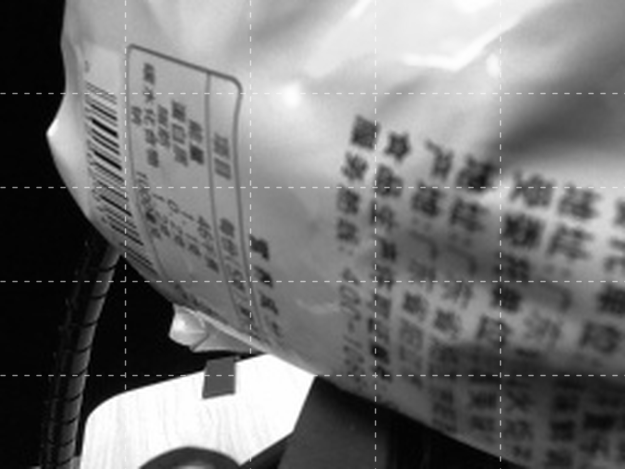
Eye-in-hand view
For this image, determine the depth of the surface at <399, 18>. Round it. 2 inches
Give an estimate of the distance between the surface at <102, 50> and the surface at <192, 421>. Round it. 12 inches
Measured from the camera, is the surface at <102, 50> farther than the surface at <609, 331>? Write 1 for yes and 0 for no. 1
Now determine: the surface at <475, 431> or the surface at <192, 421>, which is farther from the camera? the surface at <192, 421>
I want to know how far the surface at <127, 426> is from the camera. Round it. 13 inches
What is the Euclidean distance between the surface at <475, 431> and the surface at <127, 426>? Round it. 13 inches
